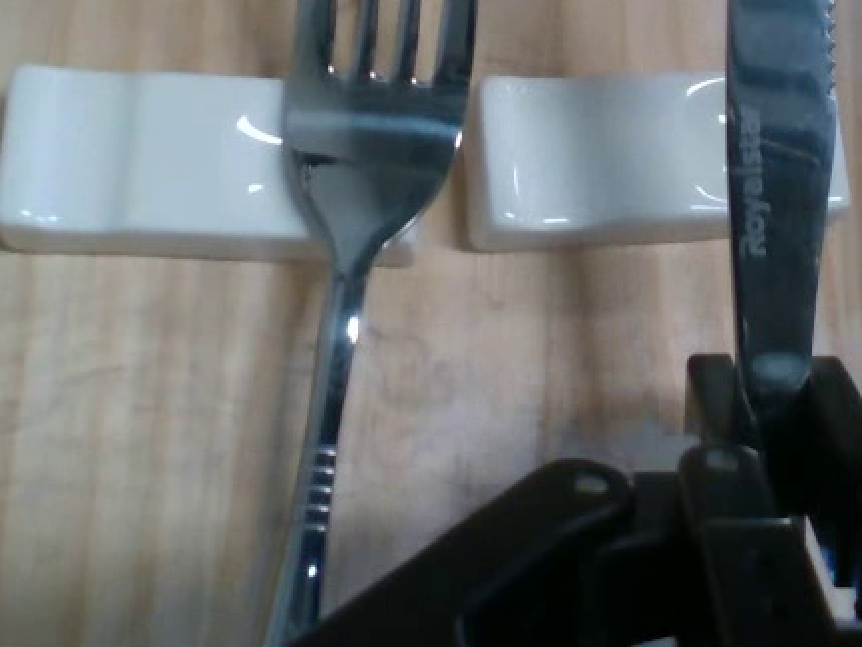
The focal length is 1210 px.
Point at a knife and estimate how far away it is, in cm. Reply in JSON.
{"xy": [780, 127], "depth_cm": 16.3}
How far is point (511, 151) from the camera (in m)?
0.230
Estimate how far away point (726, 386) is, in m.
0.173
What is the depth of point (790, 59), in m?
0.161
